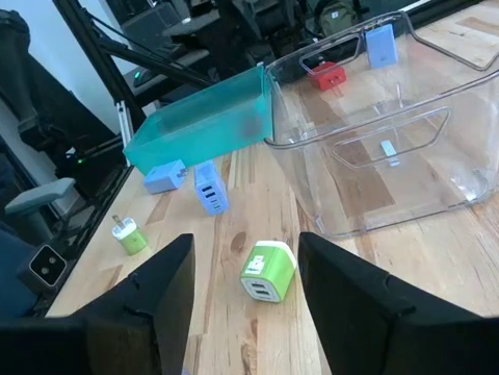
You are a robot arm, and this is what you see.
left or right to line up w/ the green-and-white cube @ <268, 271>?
right

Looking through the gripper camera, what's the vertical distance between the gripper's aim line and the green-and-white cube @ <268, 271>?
96 millimetres down

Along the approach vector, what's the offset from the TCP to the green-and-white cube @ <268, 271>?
around 126 millimetres

